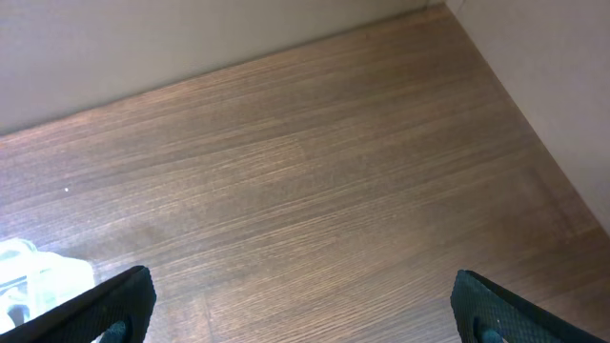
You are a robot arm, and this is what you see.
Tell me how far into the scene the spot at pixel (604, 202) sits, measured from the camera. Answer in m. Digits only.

0.377

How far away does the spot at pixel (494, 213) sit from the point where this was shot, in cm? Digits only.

38.8

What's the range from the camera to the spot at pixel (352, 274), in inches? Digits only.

14.1

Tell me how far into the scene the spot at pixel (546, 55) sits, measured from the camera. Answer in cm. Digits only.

38.3

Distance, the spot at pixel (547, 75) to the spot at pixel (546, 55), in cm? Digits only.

2.5

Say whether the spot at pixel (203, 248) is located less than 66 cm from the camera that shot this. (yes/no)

Yes

